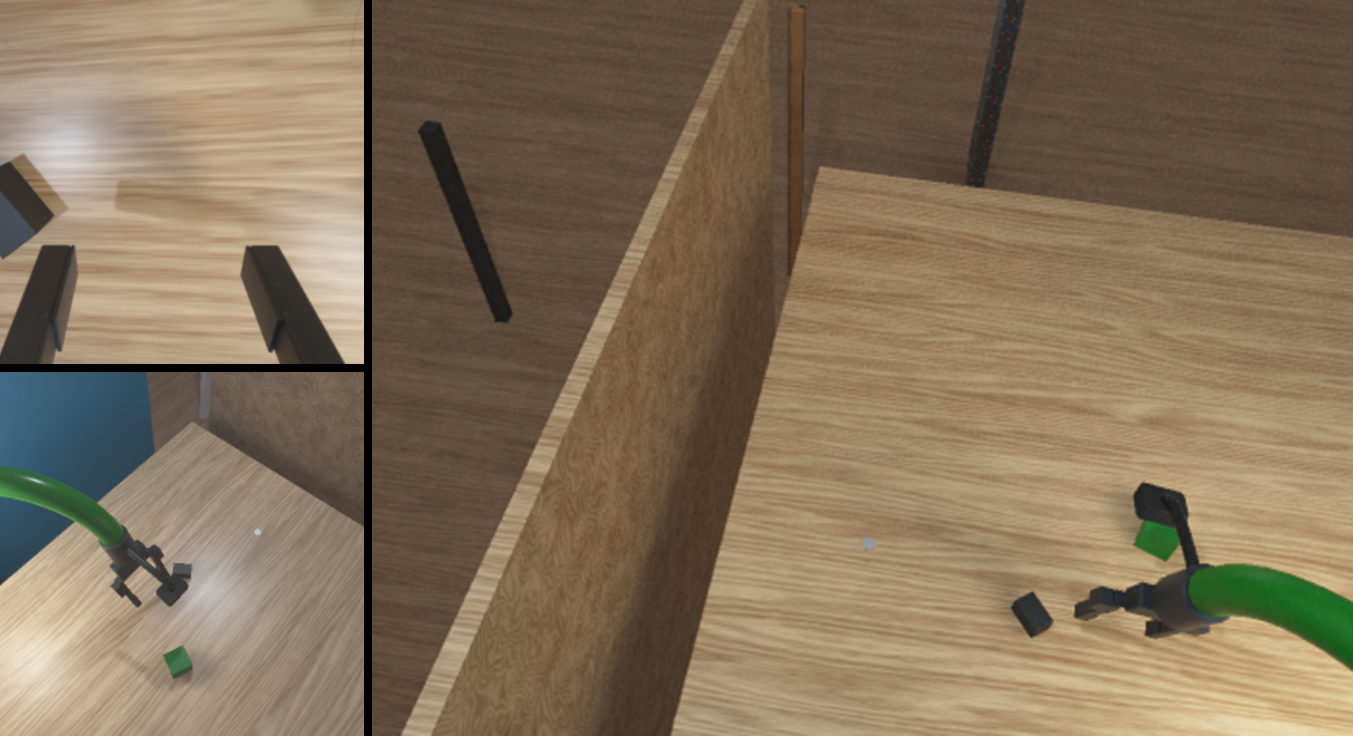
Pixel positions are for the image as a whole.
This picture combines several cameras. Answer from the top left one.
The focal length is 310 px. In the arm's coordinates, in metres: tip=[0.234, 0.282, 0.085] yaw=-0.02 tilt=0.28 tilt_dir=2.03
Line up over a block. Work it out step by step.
Block: pixel (4, 209)
Where the gripper would land: (164, 215)
Error right in the image ≈ -0.088 m
Error up in the image ≈ 0.009 m
Image right, in the arm's axes = (cos(yaw), sin(yaw)) = (cos(-0.02), sin(-0.02)) = (1.000, -0.020)
Image up, in the arm's axes = (-sin(yaw), cos(yaw)) = (0.020, 1.000)
Move = error right × image right + error up × image up = -0.088 × (1.000, -0.020) + 0.009 × (0.020, 1.000) = (-0.088, 0.011) m
Target = tip + move = (0.234, 0.282) + (-0.088, 0.011) = (0.146, 0.293) m
Distance to move = √((-0.088)² + 0.011²) = 0.089 m
Lined up to begin with (within 0.02 m)? 0.089 ≥ 0.02, so no
